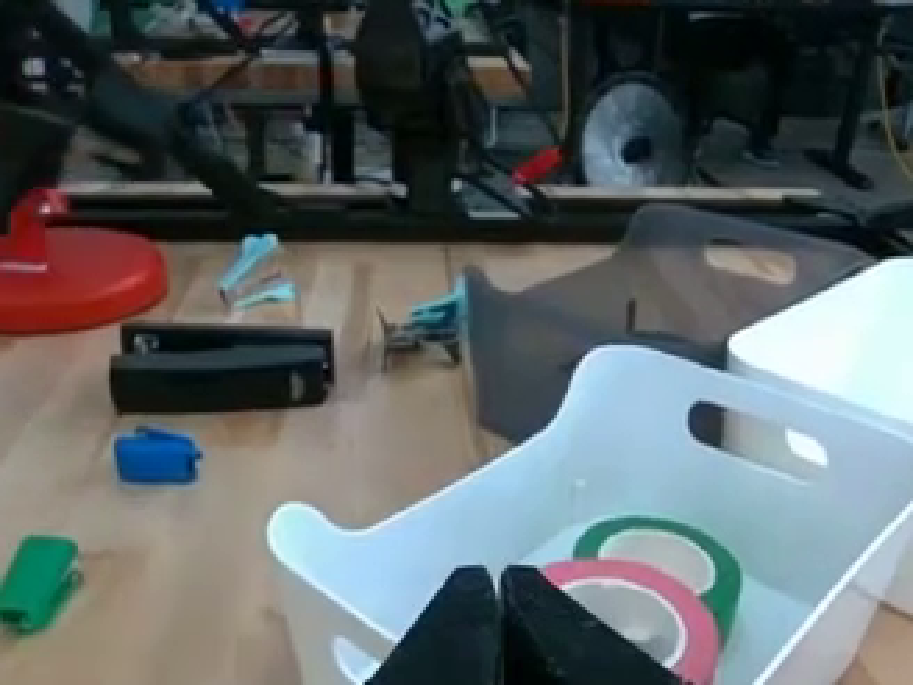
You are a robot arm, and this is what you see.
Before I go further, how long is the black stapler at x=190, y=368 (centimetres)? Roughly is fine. 12 cm.
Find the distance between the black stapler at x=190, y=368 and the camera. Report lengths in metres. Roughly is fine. 0.47 m.
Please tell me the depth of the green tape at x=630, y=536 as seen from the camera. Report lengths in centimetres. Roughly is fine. 35 cm.
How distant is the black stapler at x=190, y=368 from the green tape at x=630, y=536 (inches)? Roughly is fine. 10 in.
